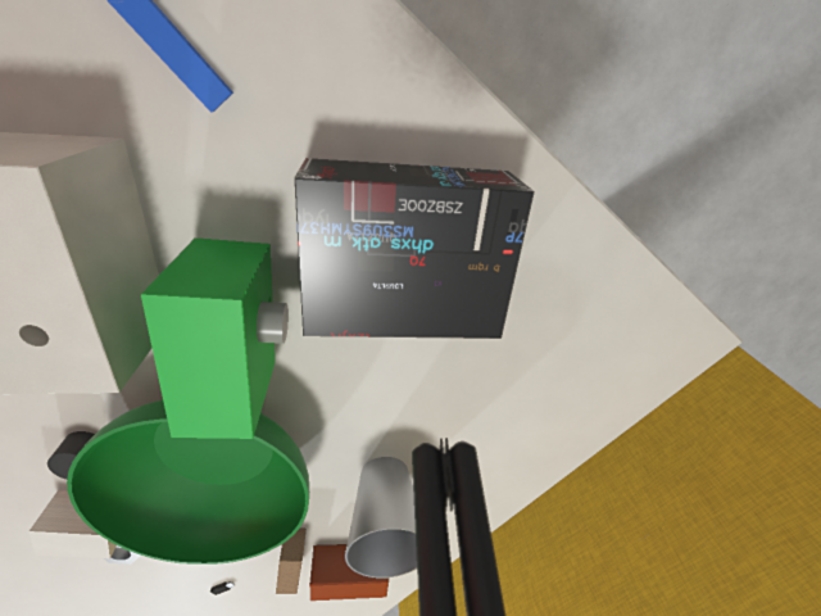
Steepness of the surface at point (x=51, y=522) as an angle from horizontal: 90°
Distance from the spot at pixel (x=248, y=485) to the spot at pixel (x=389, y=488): 0.129 m
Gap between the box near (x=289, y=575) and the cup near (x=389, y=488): 0.081 m
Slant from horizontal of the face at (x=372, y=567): 81°
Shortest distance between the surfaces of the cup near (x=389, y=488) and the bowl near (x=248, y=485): 0.037 m
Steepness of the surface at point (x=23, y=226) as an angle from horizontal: 0°
